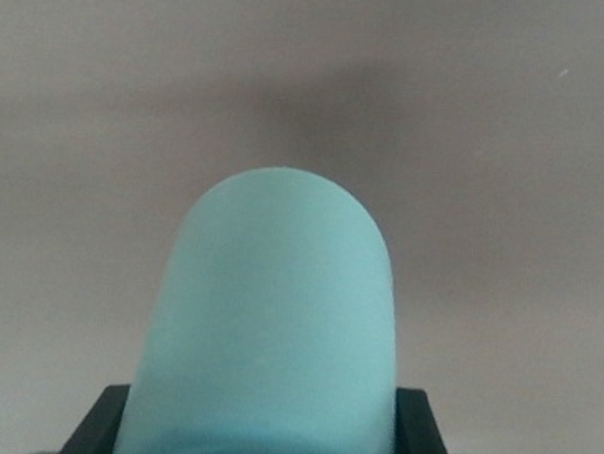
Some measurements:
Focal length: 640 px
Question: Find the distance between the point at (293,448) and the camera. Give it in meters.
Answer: 0.123 meters

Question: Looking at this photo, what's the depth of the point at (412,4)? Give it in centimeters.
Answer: 29.4 centimeters

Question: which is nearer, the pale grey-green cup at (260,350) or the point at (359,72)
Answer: the pale grey-green cup at (260,350)

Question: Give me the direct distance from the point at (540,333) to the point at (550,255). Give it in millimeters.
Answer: 60 millimeters

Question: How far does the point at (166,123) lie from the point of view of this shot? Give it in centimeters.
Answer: 33.8 centimeters

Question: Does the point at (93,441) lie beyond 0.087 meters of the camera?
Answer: yes

